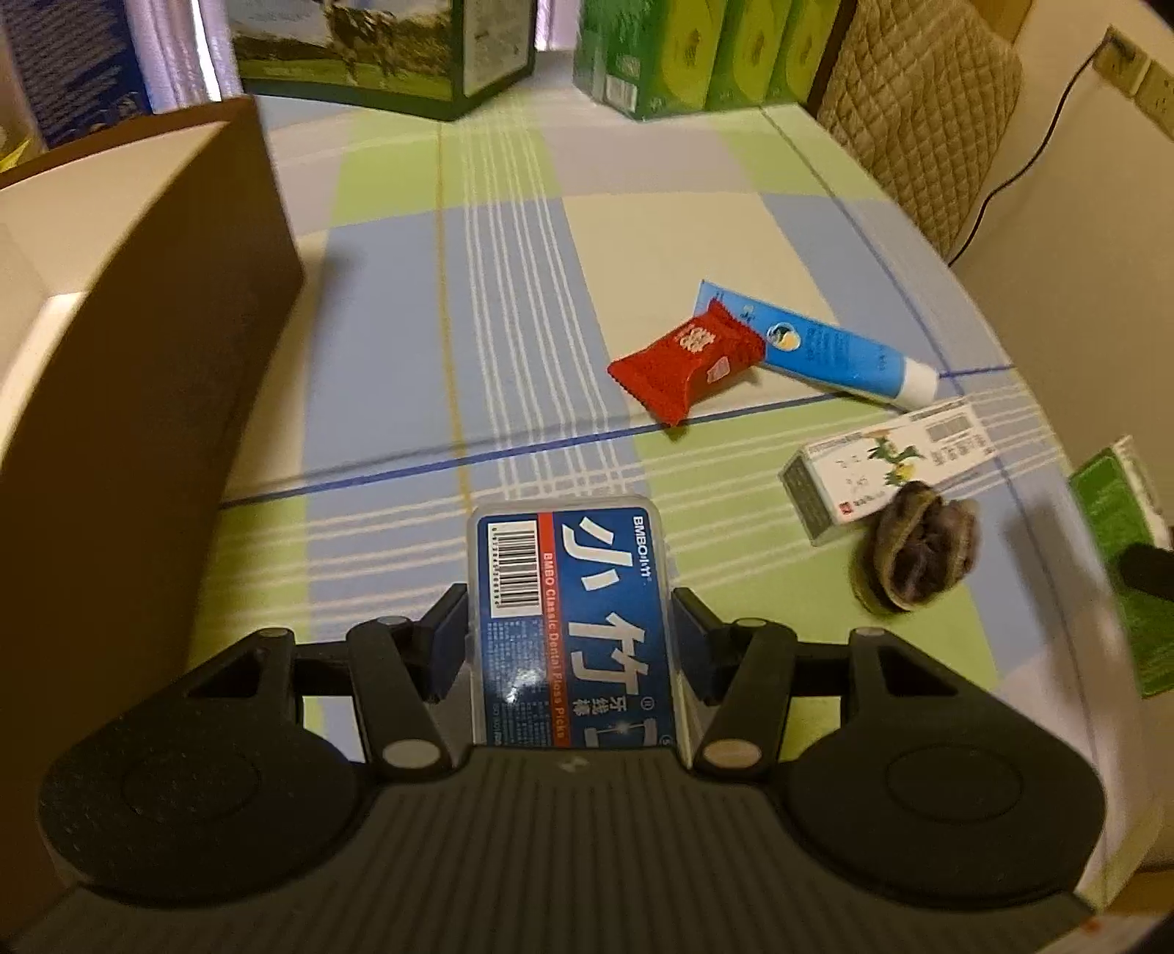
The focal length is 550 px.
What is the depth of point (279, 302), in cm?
24.0
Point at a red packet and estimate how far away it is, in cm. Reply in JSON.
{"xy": [679, 369], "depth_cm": 23.4}
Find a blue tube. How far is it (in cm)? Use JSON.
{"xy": [808, 349], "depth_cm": 26.5}
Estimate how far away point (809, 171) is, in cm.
37.6
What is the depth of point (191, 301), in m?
0.163
